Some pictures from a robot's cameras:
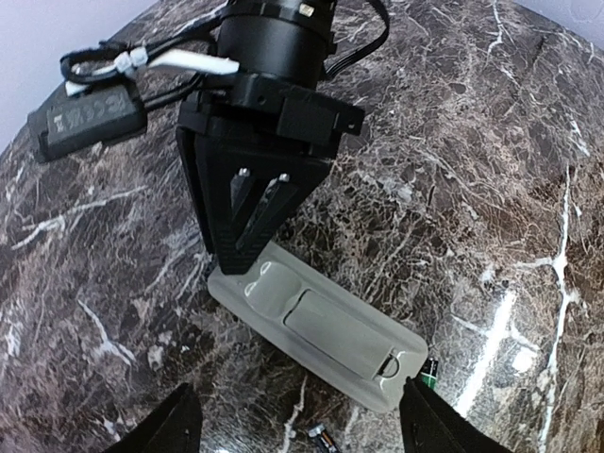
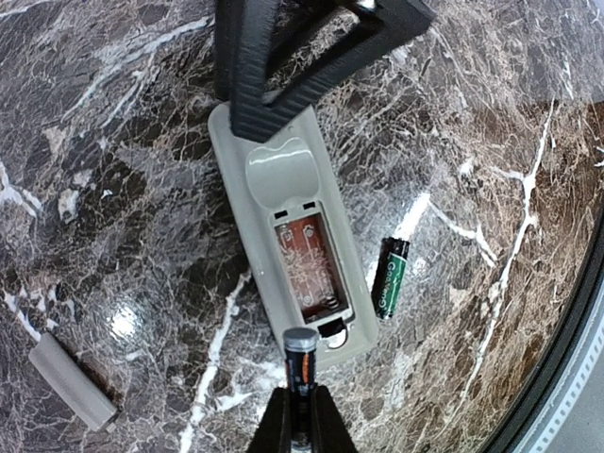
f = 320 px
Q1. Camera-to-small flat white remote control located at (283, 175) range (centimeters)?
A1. About 13 centimetres

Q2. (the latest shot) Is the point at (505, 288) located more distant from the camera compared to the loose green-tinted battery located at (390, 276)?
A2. Yes

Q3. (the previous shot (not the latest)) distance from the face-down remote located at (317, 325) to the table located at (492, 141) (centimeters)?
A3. About 21 centimetres

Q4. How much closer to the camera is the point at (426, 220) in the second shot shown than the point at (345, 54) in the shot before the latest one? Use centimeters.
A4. 11 centimetres

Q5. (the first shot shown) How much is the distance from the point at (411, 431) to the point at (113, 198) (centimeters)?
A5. About 26 centimetres

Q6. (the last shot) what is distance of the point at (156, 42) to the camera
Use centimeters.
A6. About 14 centimetres

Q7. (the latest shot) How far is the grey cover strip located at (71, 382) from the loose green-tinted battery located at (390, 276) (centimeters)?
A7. About 18 centimetres

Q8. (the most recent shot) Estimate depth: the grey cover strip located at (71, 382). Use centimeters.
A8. About 13 centimetres

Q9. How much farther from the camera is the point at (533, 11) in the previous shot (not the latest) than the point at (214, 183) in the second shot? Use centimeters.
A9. 17 centimetres

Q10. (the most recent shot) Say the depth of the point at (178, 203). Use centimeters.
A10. About 15 centimetres

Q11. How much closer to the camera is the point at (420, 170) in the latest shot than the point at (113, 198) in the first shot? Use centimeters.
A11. 7 centimetres

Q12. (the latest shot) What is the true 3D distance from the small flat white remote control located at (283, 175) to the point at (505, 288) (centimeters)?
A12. About 17 centimetres

